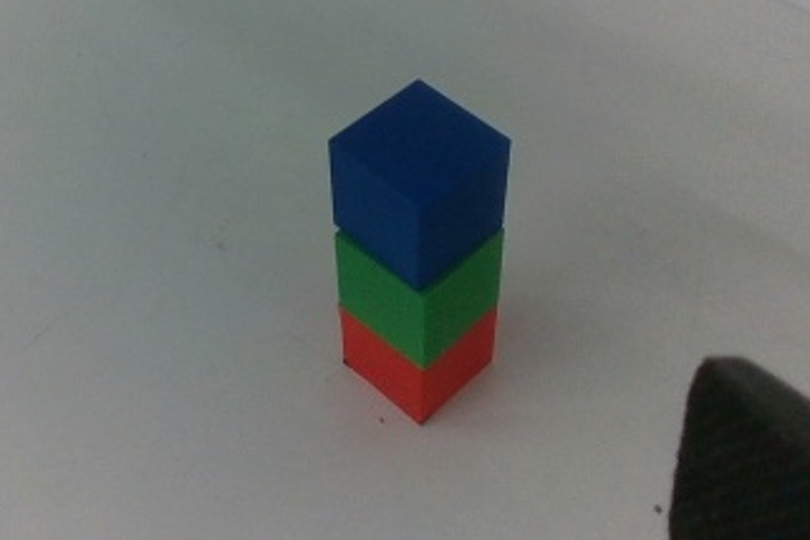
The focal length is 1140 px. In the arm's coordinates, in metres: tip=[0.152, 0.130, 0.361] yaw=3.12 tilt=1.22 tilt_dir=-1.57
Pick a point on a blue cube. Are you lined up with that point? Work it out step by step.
Blue cube: pixel (415, 157)
Where the gripper would land, going straight down: below the image
Offset right in the image ≈ 0.038 m
Offset up in the image ≈ 0.249 m
Image right, in the arm's axes = (cos(yaw), sin(yaw)) = (cos(3.12), sin(3.12)) = (-1.000, 0.022)
Image up, in the arm's axes = (-sin(yaw), cos(yaw)) = (-0.022, -1.000)
Move = offset right · image right + offset up · image up = 0.038 · (-1.000, 0.022) + 0.249 · (-0.022, -1.000) = (-0.043, -0.248) m
Goal = tip + move = (0.152, 0.130) + (-0.043, -0.248) = (0.109, -0.118) m
Distance to move = √((-0.043)² + (-0.248)²) = 0.252 m
Lined up (within 0.02 m)? 0.252 ≥ 0.02, so no
